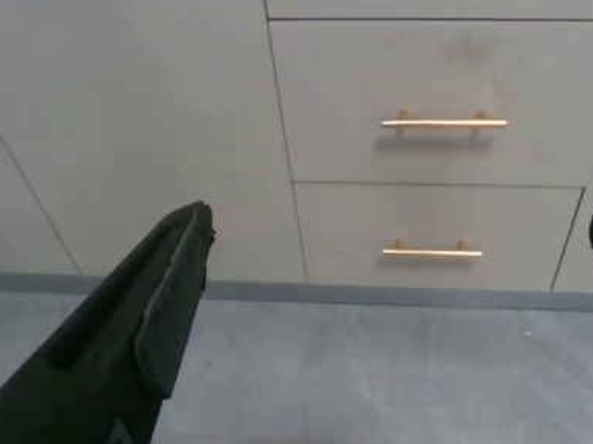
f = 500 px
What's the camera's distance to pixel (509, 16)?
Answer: Pixel (509, 16) sits about 0.523 m away.
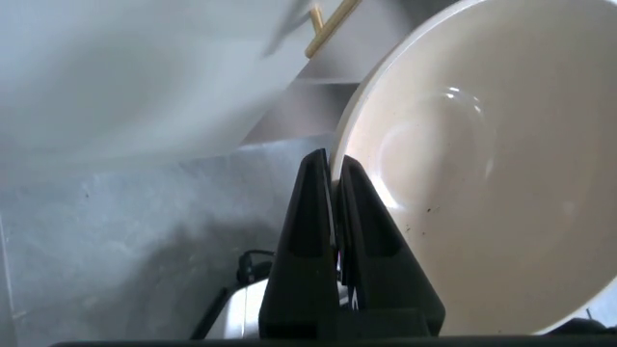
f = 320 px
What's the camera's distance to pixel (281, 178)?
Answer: Pixel (281, 178) sits about 0.870 m away.
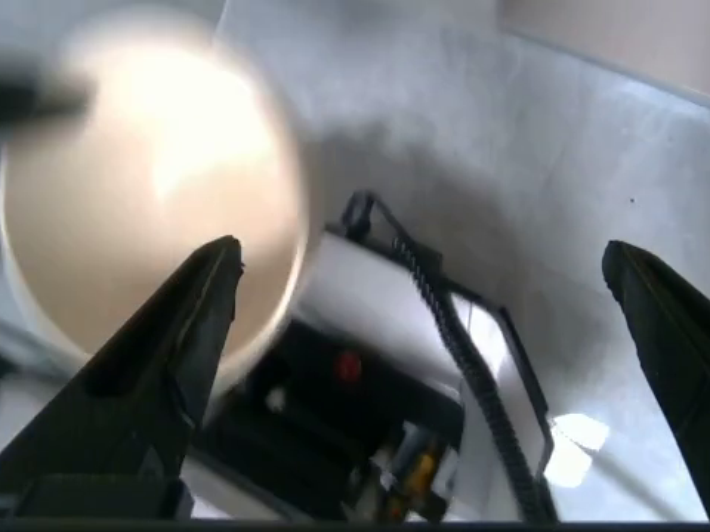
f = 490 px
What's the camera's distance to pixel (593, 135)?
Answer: Pixel (593, 135) sits about 0.627 m away.
